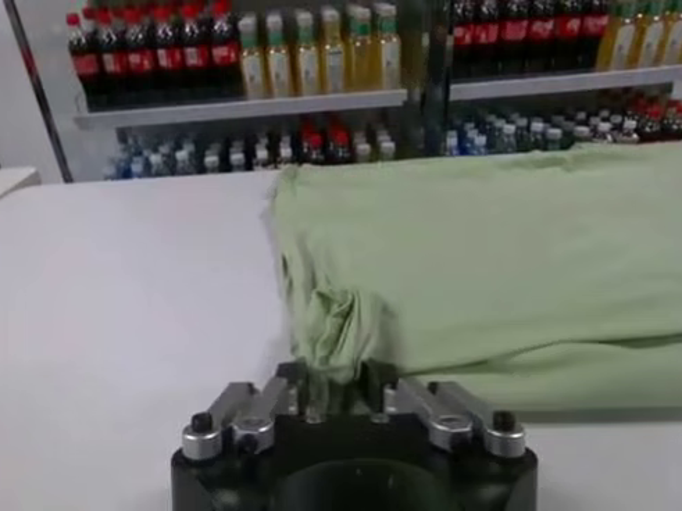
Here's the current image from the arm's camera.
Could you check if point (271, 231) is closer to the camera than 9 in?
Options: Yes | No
No
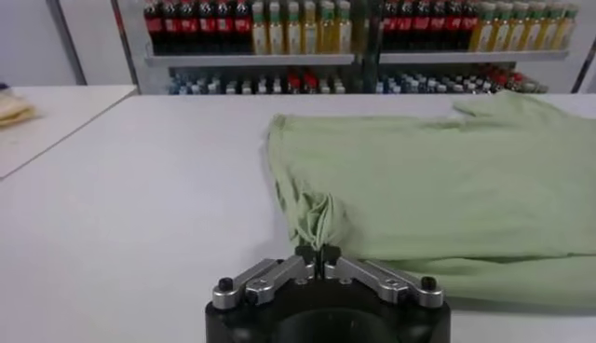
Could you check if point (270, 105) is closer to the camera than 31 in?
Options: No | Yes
Yes
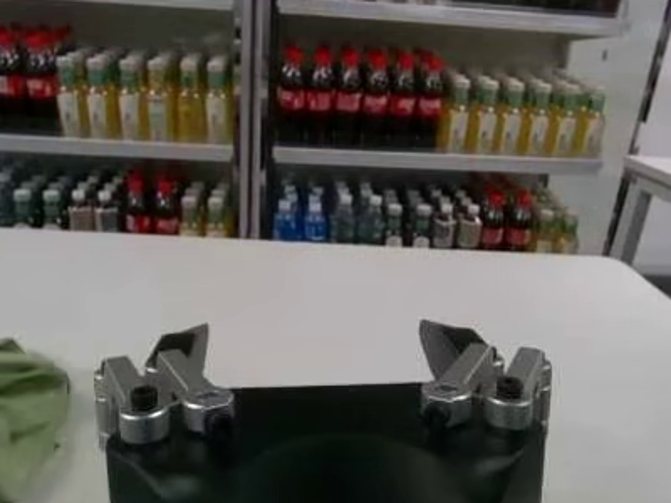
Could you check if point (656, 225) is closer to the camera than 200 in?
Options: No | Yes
Yes
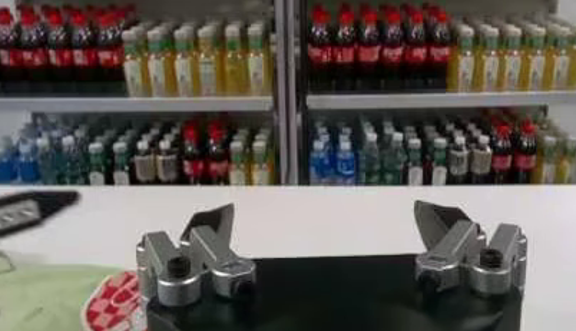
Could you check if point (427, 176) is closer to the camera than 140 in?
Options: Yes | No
Yes
